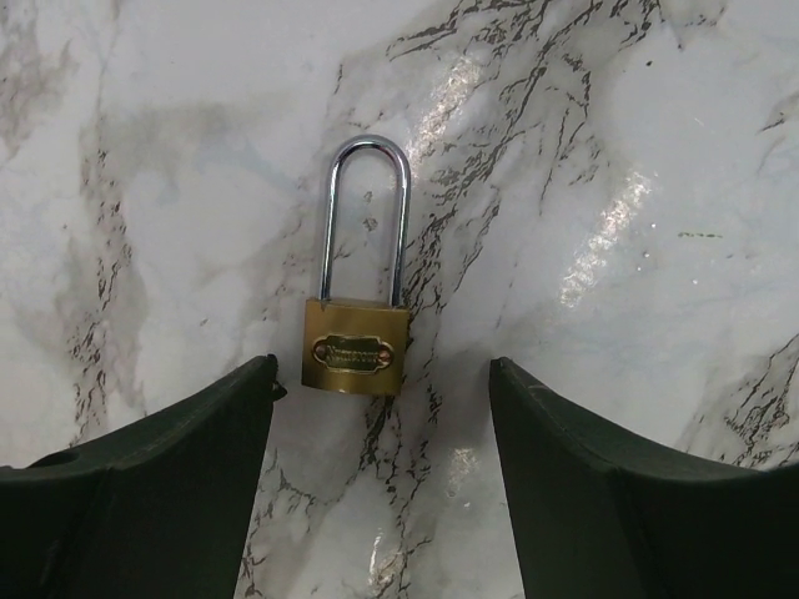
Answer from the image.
Does the brass padlock lie off the gripper's aim line by more than 0.03 m? Return a boolean.
=> false
The brass padlock won't move. To reach it, does the shackle go up or down in the image?
=> down
